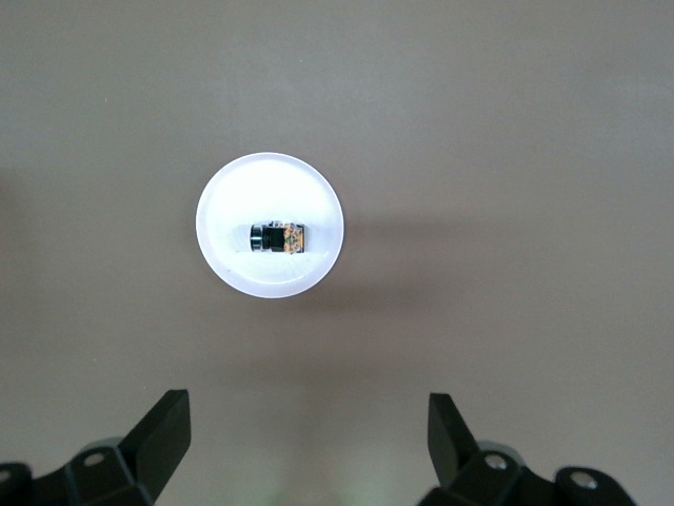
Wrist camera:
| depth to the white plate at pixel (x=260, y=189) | 51.1 centimeters |
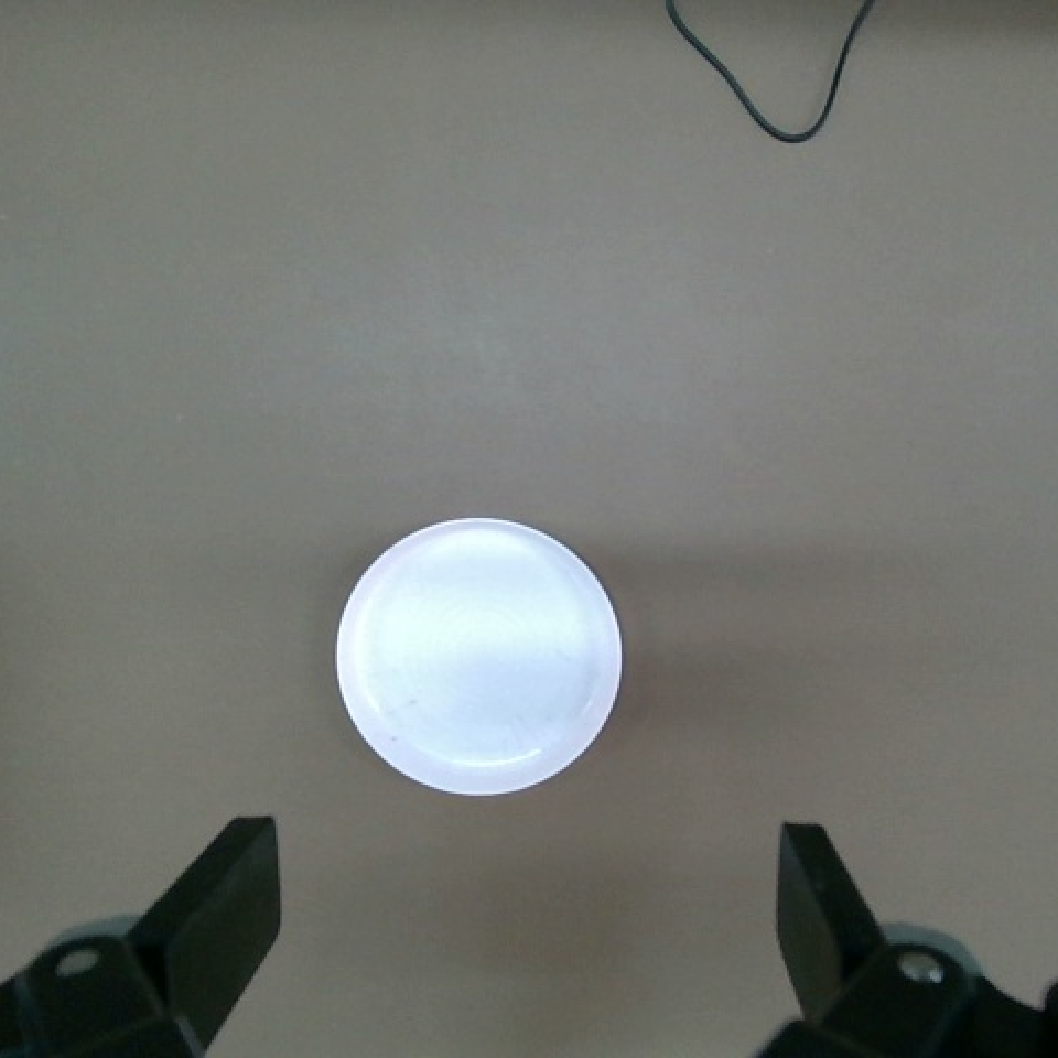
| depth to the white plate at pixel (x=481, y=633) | 56.7 centimeters |
